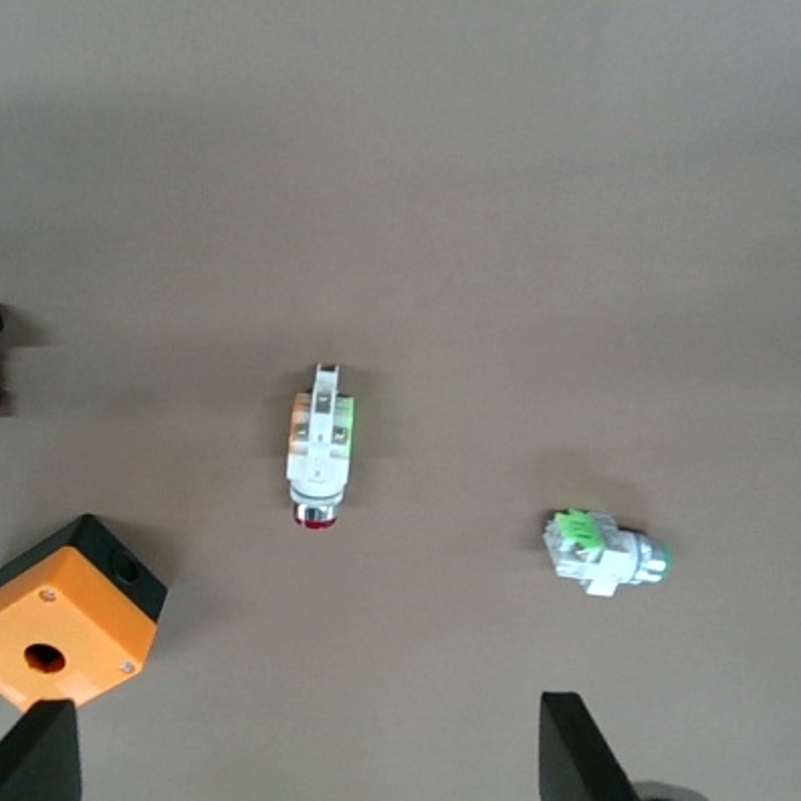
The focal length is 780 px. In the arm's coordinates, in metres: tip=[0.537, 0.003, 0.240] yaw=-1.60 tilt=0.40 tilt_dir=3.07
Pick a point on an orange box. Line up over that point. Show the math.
Orange box: at (63, 620)
Spot straight below the gripper: (347, 307)
Gap right in the picture ≈ -0.147 m
Gap up in the picture ≈ -0.141 m
Picture right, in the arm's axes = (cos(yaw), sin(yaw)) = (cos(-1.60), sin(-1.60)) = (-0.029, -1.000)
Picture up, in the arm's axes = (-sin(yaw), cos(yaw)) = (1.000, -0.029)
Move = gap right × picture right + gap up × picture up = -0.147 × (-0.029, -1.000) + (-0.141) × (1.000, -0.029) = (-0.137, 0.151) m
Target = tip + move = (0.537, 0.003) + (-0.137, 0.151) = (0.400, 0.154) m
Length of the move = √((-0.137)² + 0.151²) = 0.204 m
Lined up already (within 0.02 m)? 0.204 ≥ 0.02, so no
